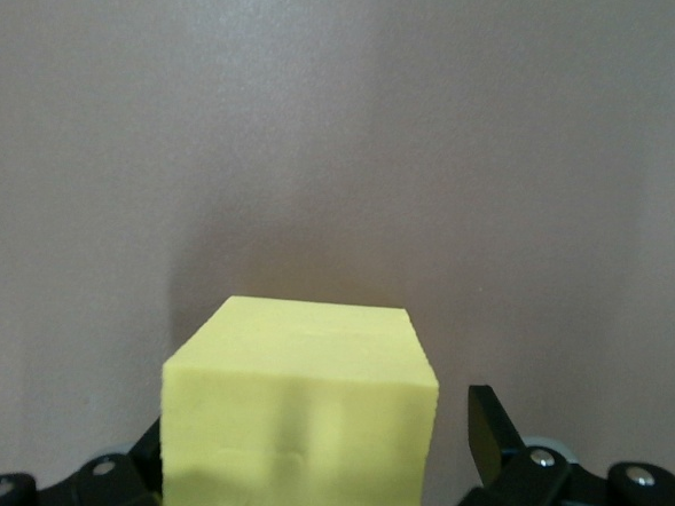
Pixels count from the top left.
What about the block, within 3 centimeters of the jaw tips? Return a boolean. false
